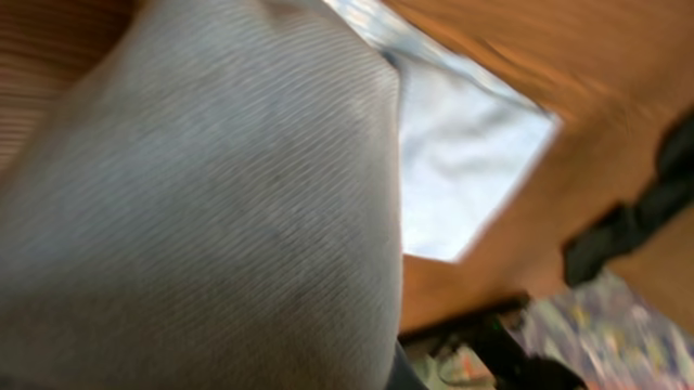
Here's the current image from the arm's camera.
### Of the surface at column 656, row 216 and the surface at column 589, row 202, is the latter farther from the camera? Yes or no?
no

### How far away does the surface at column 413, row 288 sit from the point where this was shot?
The surface at column 413, row 288 sits about 0.41 meters away.

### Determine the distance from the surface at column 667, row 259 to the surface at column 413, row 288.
It comes to 0.80 meters.

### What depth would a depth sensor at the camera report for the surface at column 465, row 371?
It's roughly 0.56 meters from the lens.

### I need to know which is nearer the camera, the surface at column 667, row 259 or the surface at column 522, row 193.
Going with the surface at column 522, row 193.

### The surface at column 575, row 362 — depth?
The camera is 1.02 meters from the surface at column 575, row 362.

